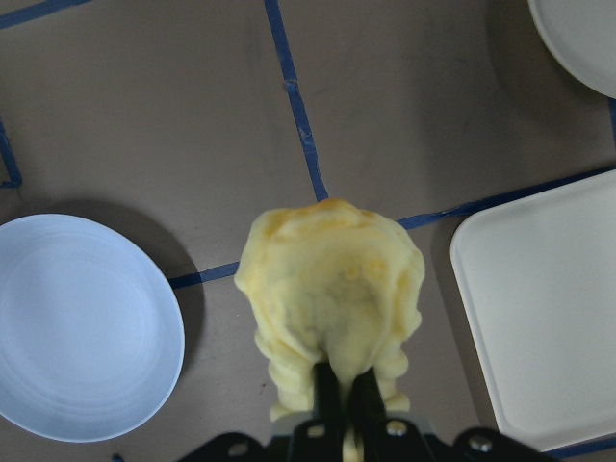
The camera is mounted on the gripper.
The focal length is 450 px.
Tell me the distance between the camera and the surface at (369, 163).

around 36.0 centimetres

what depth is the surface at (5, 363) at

around 39.1 centimetres

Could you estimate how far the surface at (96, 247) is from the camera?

around 37.7 centimetres

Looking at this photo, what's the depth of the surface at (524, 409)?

around 39.0 centimetres

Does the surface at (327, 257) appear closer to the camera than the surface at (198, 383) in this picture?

yes

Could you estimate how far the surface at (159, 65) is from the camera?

around 35.3 centimetres

